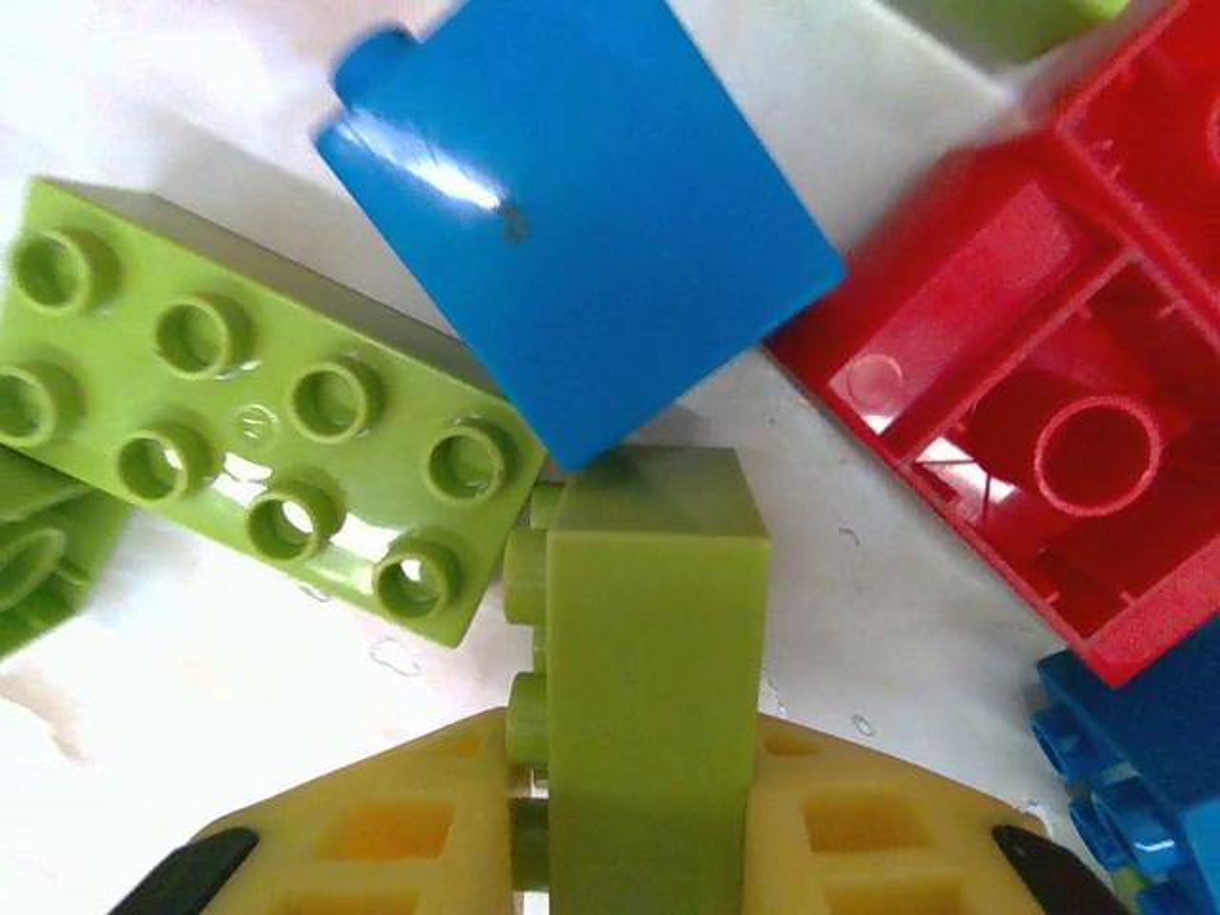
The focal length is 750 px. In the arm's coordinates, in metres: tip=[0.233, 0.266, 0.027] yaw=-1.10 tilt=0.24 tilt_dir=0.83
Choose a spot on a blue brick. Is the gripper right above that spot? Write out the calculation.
Blue brick: at (553, 157)
Where the gripper would land: (615, 749)
Offset right in the picture ≈ -0.005 m
Offset up in the picture ≈ 0.068 m
Picture right, in the arm's axes = (cos(yaw), sin(yaw)) = (cos(-1.10), sin(-1.10)) = (0.454, -0.891)
Picture up, in the arm's axes = (-sin(yaw), cos(yaw)) = (0.891, 0.454)
Move = offset right × picture right + offset up × picture up = -0.005 × (0.454, -0.891) + 0.068 × (0.891, 0.454) = (0.058, 0.035) m
Target = tip + move = (0.233, 0.266) + (0.058, 0.035) = (0.291, 0.301) m
Distance to move = √(0.058² + 0.035²) = 0.068 m
Lined up (within 0.02 m)? 0.068 ≥ 0.02, so no
